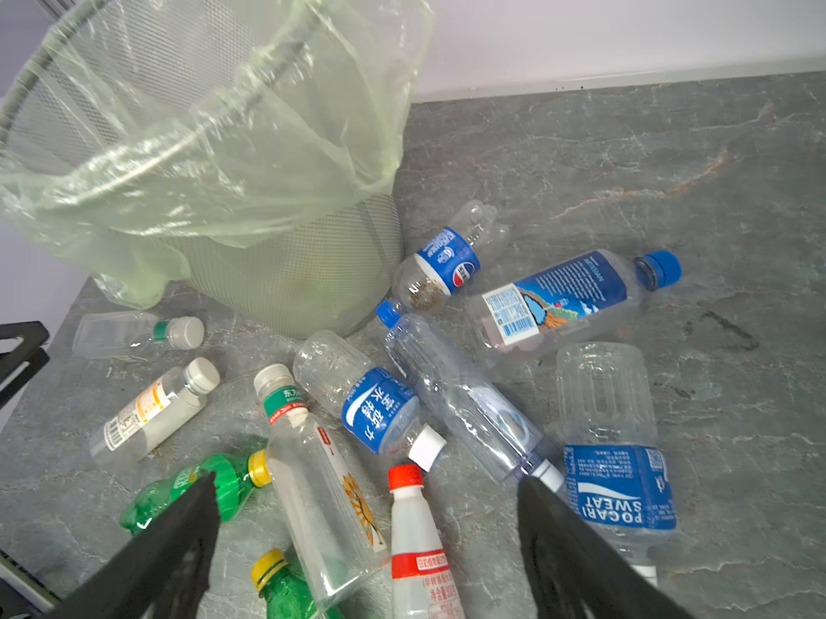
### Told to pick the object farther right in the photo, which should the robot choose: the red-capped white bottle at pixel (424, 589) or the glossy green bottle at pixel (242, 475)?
the red-capped white bottle

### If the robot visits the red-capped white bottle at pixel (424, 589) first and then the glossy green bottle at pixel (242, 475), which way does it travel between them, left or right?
left

